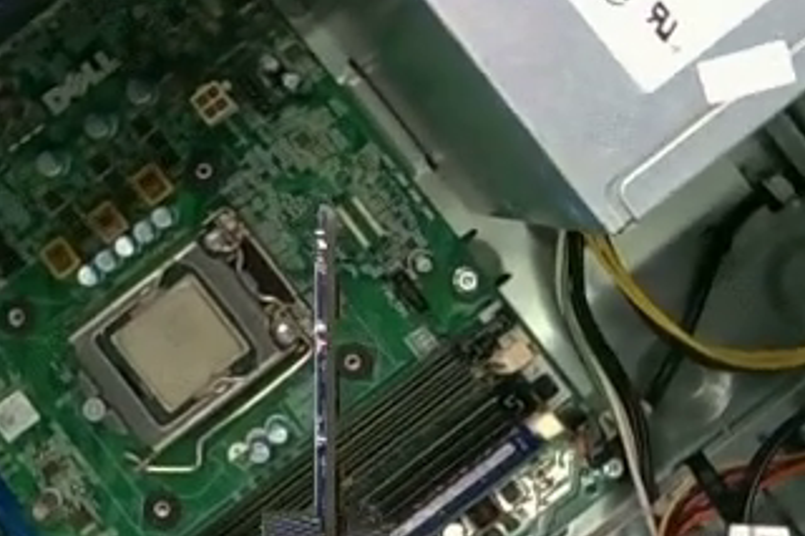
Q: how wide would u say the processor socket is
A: 2.6 inches.
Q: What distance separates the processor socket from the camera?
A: 12.0 inches.
